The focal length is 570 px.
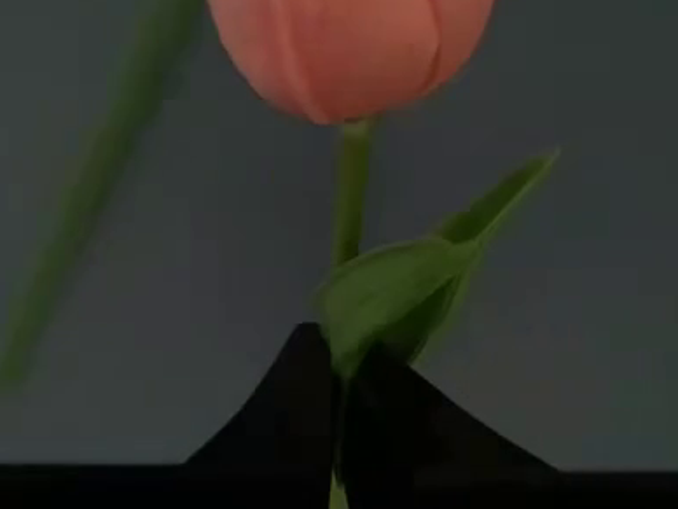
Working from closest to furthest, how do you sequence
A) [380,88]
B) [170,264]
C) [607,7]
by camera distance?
[380,88] → [607,7] → [170,264]

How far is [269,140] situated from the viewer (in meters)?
0.134

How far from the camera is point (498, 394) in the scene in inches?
6.32

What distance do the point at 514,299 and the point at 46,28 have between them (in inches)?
5.17

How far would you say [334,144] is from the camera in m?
0.135

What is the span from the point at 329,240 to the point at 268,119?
33 mm

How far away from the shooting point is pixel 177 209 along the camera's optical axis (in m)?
0.140

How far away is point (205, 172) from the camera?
13.7 cm

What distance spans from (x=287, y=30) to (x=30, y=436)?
0.505ft

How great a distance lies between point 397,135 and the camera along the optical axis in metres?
0.134

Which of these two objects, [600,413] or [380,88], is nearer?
[380,88]

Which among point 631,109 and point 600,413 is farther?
point 600,413

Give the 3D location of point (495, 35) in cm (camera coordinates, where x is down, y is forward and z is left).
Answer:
(-4.7, 12.6, -3.3)

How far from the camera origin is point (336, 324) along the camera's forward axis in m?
0.101

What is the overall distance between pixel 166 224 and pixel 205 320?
0.029m

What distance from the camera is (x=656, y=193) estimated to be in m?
0.140

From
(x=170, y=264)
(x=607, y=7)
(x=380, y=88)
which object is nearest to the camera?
(x=380, y=88)

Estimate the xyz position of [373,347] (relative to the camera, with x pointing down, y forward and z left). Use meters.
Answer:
(0.015, 0.095, -0.005)

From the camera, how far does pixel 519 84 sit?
0.131 metres

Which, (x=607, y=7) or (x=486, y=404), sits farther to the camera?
(x=486, y=404)

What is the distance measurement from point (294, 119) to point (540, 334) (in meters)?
0.084

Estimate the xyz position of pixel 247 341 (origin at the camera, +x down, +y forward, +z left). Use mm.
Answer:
(24, 154, 25)
